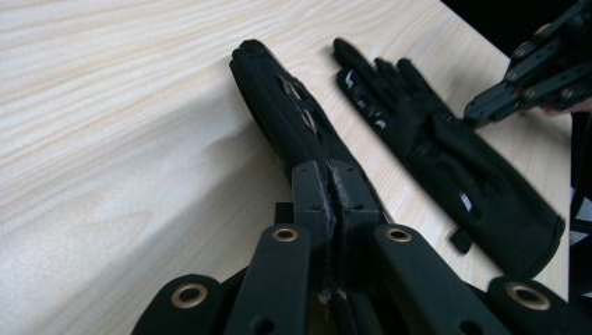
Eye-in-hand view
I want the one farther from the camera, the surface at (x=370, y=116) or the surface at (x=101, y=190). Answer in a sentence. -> Ranking the surface at (x=370, y=116) and the surface at (x=101, y=190) by depth, the farther comes out as the surface at (x=370, y=116).
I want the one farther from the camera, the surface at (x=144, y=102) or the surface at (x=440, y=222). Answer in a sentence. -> Ranking the surface at (x=144, y=102) and the surface at (x=440, y=222) by depth, the farther comes out as the surface at (x=440, y=222).
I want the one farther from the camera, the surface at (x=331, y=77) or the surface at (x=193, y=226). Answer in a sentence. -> Ranking the surface at (x=331, y=77) and the surface at (x=193, y=226) by depth, the farther comes out as the surface at (x=331, y=77).
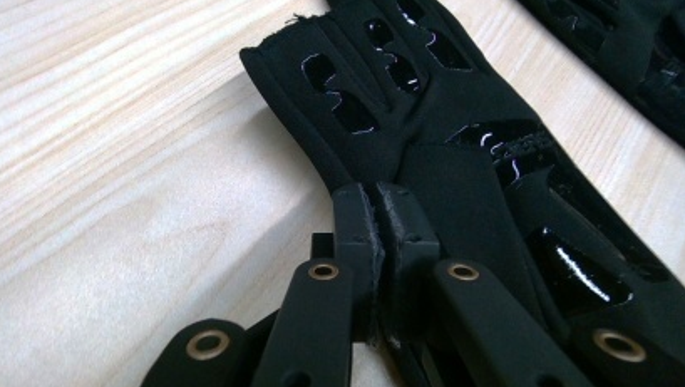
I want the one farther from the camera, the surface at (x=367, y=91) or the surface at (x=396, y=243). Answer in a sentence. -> Ranking the surface at (x=367, y=91) and the surface at (x=396, y=243) by depth, the farther comes out as the surface at (x=367, y=91).
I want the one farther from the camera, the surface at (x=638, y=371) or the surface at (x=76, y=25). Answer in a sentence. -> Ranking the surface at (x=638, y=371) and the surface at (x=76, y=25) by depth, the farther comes out as the surface at (x=76, y=25).
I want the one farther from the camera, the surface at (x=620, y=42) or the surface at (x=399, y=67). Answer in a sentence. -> Ranking the surface at (x=620, y=42) and the surface at (x=399, y=67) by depth, the farther comes out as the surface at (x=620, y=42).
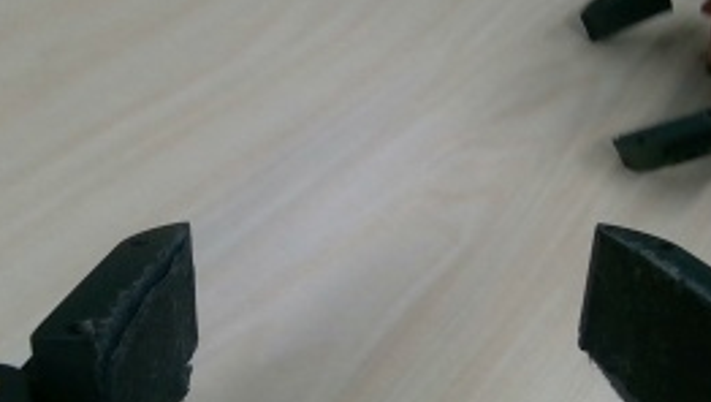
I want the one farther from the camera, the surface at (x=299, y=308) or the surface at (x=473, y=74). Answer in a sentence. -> Ranking the surface at (x=299, y=308) and the surface at (x=473, y=74) by depth, the farther comes out as the surface at (x=473, y=74).
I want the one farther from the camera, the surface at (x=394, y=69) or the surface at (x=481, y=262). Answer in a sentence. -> Ranking the surface at (x=394, y=69) and the surface at (x=481, y=262) by depth, the farther comes out as the surface at (x=394, y=69).
